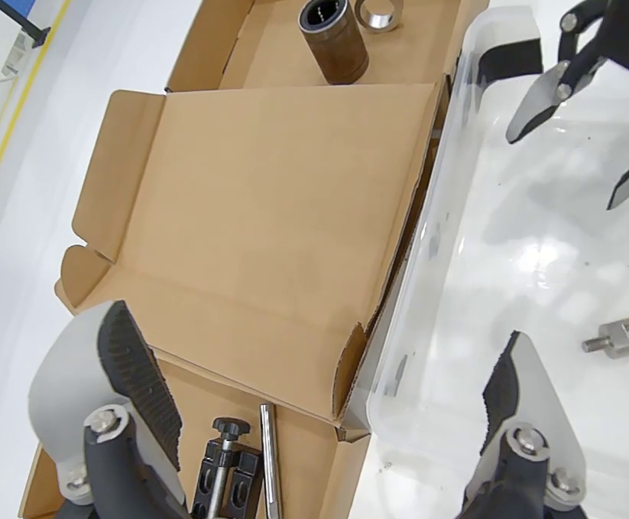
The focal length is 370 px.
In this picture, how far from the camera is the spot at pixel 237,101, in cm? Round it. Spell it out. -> thirty-nine centimetres
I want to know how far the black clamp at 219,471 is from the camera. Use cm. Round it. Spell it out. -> thirty centimetres
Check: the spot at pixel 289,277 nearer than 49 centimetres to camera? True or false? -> true
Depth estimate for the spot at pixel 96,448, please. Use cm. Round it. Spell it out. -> seven centimetres
